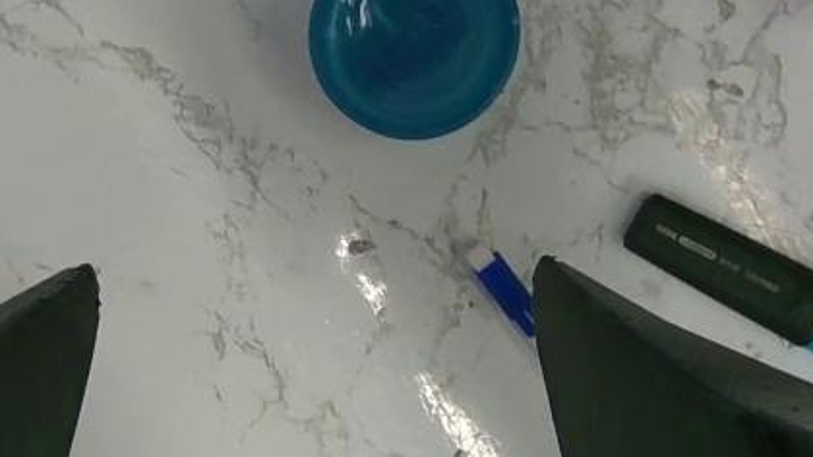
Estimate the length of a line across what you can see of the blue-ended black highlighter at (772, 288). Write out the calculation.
Real span ~ 2.5 cm
Edges: (756, 320), (788, 258)
Apparent span = sqrt((788 - 756)**2 + (320 - 258)**2) = 70 px
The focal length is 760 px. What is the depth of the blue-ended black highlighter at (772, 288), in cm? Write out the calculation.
Distance from the camera = focal length * real span / apparent span = 760 * 2.5 / 70 = 27.1 cm
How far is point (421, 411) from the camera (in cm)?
30.9
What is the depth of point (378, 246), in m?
0.307
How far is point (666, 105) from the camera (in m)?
0.289
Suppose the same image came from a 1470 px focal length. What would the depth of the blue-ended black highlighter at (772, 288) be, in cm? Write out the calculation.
Distance from the camera = focal length * real span / apparent span = 1470 * 2.5 / 70 = 52.5 cm
